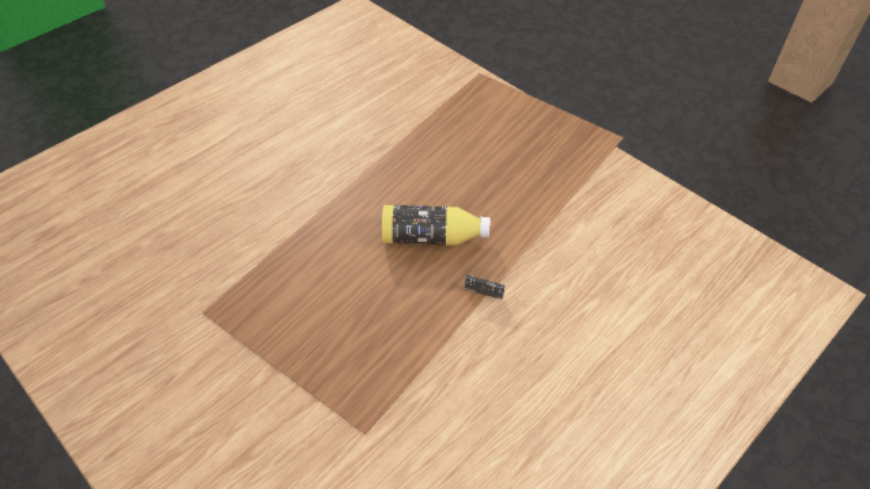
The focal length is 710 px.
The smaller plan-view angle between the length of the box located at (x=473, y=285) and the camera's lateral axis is 20 deg.
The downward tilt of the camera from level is 50 deg.
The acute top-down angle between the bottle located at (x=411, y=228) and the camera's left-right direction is 3 deg.
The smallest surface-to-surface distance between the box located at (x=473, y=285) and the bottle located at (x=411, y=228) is 62 mm.
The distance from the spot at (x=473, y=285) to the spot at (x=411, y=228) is 124 mm.
